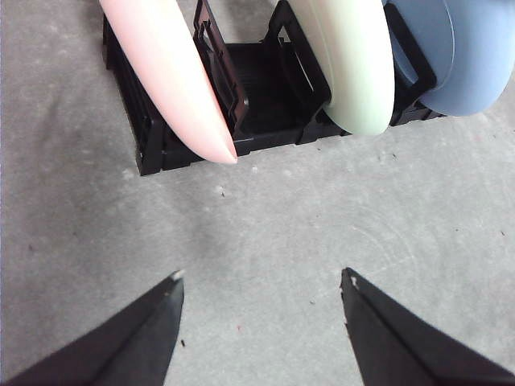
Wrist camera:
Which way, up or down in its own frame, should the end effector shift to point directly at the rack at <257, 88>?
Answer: up
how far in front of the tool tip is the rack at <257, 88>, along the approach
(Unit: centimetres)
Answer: 28 cm
